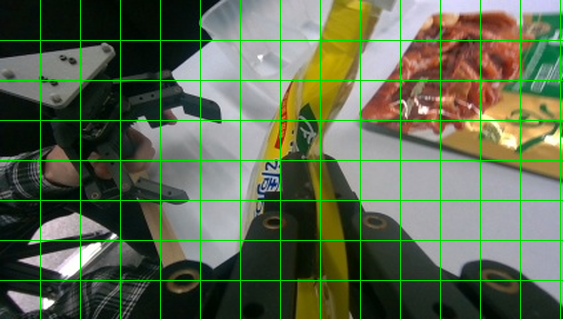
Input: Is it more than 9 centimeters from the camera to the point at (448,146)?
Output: Yep.
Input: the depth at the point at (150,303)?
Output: Roughly 4.9 centimeters.
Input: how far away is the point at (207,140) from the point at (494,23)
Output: Roughly 32.0 centimeters.
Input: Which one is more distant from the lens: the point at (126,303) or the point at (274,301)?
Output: The point at (126,303).
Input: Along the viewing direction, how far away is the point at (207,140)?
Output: Roughly 35.9 centimeters.
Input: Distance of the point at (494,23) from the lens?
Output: Roughly 26.5 centimeters.
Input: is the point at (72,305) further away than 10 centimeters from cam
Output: Yep.
